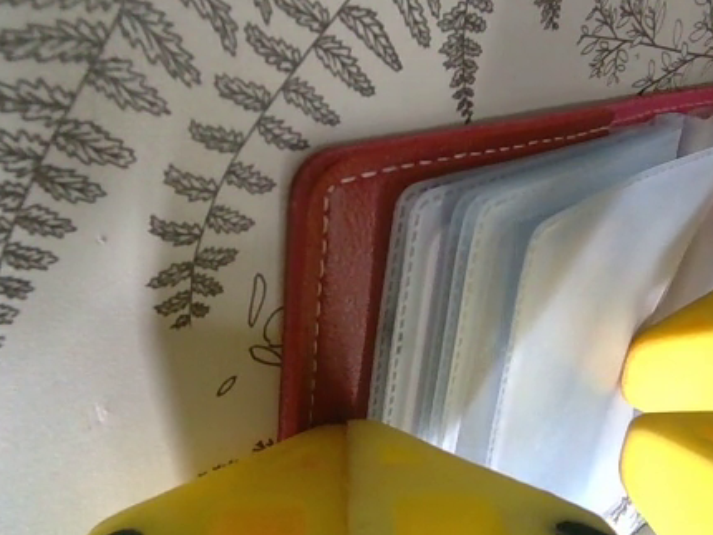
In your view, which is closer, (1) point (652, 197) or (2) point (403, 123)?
(2) point (403, 123)

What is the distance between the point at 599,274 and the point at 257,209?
0.066m

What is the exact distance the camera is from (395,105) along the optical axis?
77 mm

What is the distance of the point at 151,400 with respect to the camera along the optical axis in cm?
7.3

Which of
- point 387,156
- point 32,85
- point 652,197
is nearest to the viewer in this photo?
point 32,85

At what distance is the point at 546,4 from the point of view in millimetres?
87

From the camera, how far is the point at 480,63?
84 mm

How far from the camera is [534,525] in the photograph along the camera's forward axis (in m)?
0.065

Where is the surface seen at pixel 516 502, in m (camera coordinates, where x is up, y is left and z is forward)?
(-0.024, -0.017, 0.070)

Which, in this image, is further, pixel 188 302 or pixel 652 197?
pixel 652 197

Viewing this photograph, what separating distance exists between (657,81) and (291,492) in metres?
0.095

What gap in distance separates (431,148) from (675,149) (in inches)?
2.28

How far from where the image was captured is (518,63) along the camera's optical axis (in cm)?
8.9

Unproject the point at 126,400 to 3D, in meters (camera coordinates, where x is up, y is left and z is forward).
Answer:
(-0.015, 0.025, 0.071)

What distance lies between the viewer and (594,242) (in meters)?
0.104

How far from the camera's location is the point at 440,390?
0.309 ft

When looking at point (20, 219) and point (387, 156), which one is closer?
point (20, 219)

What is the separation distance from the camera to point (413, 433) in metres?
0.096

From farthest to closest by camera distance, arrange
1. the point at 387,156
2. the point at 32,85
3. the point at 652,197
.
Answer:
the point at 652,197
the point at 387,156
the point at 32,85

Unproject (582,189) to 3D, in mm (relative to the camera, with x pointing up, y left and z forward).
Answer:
(12, -33, 96)

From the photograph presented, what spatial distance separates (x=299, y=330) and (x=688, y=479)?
2.69 inches

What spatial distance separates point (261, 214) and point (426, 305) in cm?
2.7

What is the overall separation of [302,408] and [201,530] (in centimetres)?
2.4
